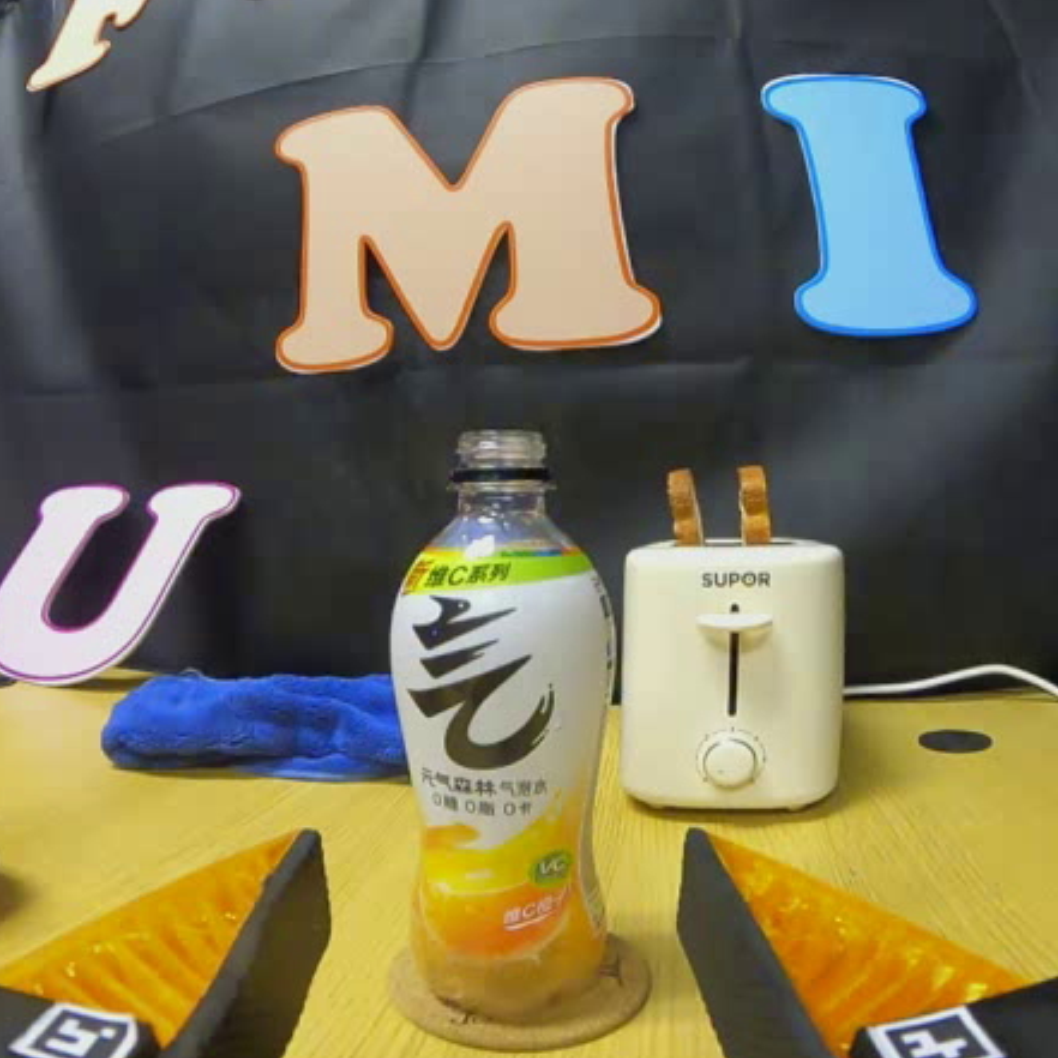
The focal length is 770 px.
Operator: Could you work out the distance between the round cork coaster at x=603, y=1006 and the bottle at x=507, y=639?
Robot: ~16 cm
Operator: How wide is the bottle where the fingers would close on it?
Robot: ~6 cm
Operator: What is the depth value of the round cork coaster?
Robot: ~21 cm
